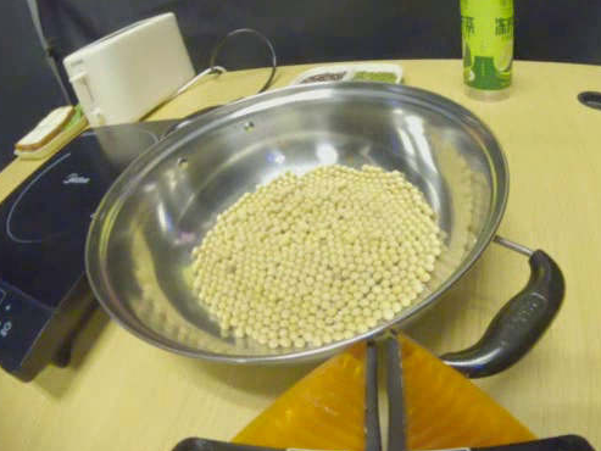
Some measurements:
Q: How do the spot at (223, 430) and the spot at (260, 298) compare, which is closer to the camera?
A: the spot at (223, 430)
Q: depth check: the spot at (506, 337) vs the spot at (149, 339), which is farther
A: the spot at (149, 339)
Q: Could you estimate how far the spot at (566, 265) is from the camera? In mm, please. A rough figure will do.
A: 214 mm
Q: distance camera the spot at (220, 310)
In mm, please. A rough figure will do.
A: 249 mm
